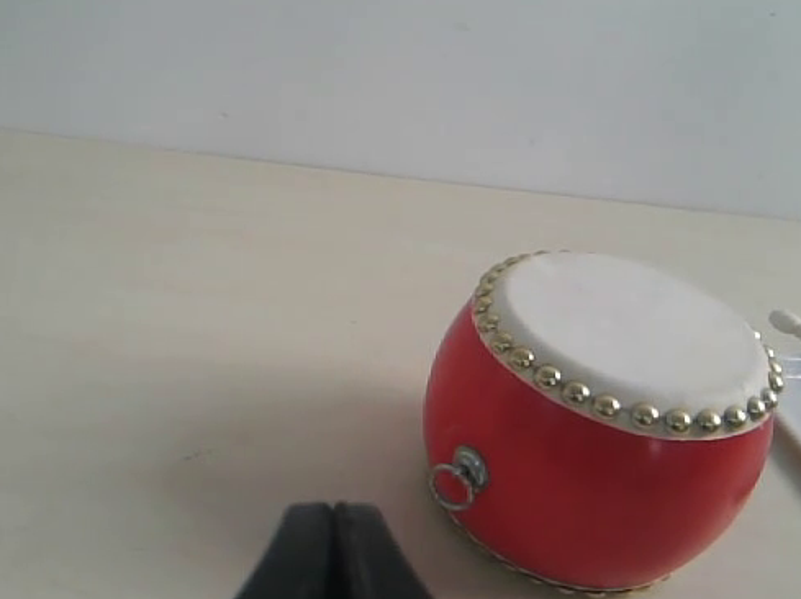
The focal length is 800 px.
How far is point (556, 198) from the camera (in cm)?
70.1
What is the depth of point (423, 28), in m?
0.619
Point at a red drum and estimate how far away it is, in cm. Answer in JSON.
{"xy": [601, 436], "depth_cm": 28.4}
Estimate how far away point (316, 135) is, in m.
0.669
